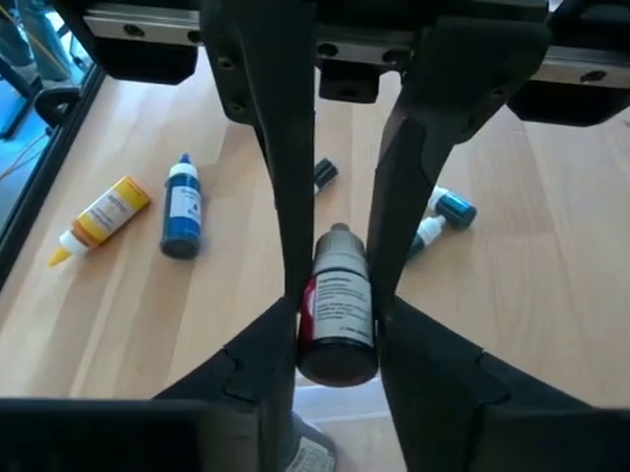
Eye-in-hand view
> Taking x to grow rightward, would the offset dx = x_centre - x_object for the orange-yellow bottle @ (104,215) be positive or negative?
Positive.
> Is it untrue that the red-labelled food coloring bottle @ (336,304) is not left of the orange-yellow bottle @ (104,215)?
No.
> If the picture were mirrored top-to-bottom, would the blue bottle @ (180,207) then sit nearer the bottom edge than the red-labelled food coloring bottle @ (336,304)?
Yes.
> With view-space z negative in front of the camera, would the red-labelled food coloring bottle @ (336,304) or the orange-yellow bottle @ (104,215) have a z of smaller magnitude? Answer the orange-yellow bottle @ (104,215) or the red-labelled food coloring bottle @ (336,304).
The red-labelled food coloring bottle.
